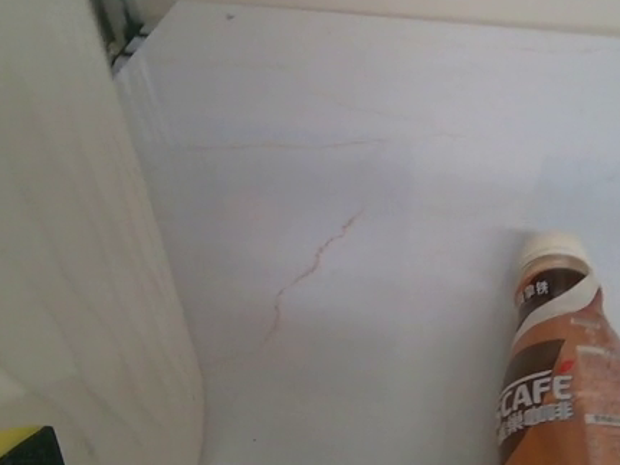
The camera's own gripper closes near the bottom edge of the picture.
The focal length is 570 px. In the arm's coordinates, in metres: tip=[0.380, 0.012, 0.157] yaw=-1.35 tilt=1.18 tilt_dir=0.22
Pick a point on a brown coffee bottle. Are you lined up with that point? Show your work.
Brown coffee bottle: pixel (568, 402)
Spot straight below the gripper: below the picture
Error right in the picture ≈ 0.076 m
Error up in the picture ≈ 0.051 m
Picture right, in the arm's axes = (cos(yaw), sin(yaw)) = (cos(-1.35), sin(-1.35)) = (0.219, -0.976)
Picture up, in the arm's axes = (-sin(yaw), cos(yaw)) = (0.976, 0.219)
Move = error right · picture right + error up · picture up = 0.076 · (0.219, -0.976) + 0.051 · (0.976, 0.219) = (0.066, -0.063) m
Target = tip + move = (0.380, 0.012) + (0.066, -0.063) = (0.446, -0.051) m
Length of the move = √(0.066² + (-0.063)²) = 0.091 m
Lined up (within 0.02 m)? 0.091 ≥ 0.02, so no
